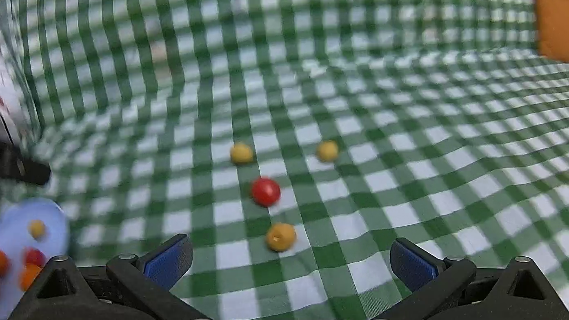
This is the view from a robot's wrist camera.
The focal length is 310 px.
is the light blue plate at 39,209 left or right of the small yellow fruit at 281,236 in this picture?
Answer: left
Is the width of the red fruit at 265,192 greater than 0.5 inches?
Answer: yep
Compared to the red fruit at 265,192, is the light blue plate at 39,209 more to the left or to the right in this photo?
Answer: left
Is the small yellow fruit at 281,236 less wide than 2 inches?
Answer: yep
